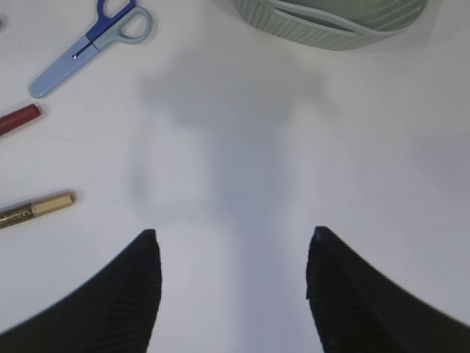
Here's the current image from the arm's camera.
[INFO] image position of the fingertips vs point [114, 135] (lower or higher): lower
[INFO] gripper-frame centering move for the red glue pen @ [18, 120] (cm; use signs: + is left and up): [17.6, -2.1]
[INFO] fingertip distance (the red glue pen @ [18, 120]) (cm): 26.6
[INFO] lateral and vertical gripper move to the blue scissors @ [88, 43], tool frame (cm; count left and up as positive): [12.1, 3.7]
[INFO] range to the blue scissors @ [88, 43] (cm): 31.5
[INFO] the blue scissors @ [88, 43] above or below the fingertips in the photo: above
